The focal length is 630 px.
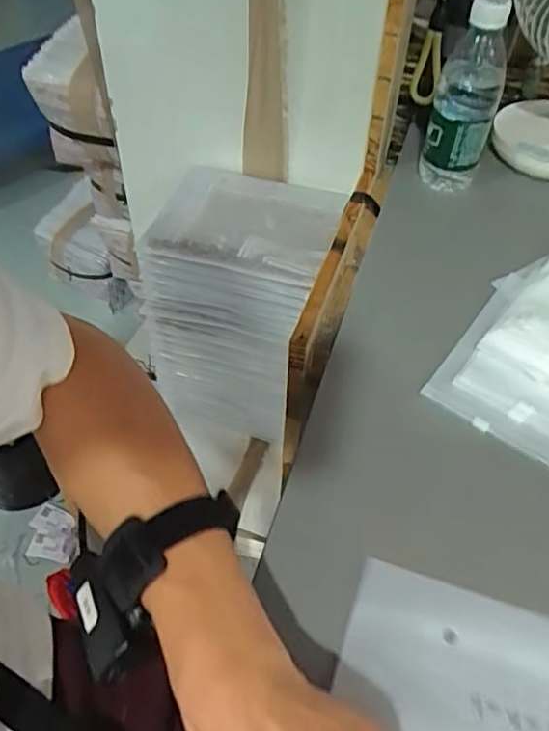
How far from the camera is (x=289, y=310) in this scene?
0.70 metres

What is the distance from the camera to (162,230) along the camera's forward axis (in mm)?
727

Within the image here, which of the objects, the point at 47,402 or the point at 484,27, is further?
the point at 484,27

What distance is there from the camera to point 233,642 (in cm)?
30.2

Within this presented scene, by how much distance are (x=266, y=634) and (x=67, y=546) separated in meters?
0.92

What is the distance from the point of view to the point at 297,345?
52.4 centimetres

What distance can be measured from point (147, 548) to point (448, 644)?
0.19 meters

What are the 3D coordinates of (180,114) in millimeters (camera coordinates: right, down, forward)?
(-126, -338, 837)

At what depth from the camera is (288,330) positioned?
0.71 m

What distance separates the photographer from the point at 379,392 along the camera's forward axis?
474mm

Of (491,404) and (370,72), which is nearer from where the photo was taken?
(491,404)

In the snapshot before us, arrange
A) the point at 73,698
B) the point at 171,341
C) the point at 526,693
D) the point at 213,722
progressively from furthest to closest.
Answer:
the point at 171,341, the point at 73,698, the point at 526,693, the point at 213,722

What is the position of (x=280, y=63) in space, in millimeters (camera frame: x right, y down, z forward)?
(6, -325, 672)

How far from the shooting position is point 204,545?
32.4cm

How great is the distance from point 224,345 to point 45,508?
0.59m

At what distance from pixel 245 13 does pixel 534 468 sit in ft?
1.80

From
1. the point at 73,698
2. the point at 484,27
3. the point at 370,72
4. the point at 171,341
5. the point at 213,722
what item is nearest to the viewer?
the point at 213,722

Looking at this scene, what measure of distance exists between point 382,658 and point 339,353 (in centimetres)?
21.6

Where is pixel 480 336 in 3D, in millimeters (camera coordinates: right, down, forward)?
(168, -24, 513)

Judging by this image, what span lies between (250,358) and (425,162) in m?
0.30

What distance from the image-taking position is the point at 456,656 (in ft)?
1.20

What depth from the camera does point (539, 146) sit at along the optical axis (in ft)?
2.15

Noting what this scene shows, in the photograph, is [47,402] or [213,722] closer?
[213,722]
